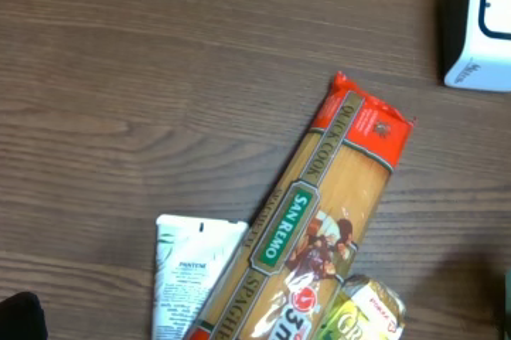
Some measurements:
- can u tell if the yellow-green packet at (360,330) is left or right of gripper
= right
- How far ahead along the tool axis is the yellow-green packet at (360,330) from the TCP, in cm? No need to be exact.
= 18
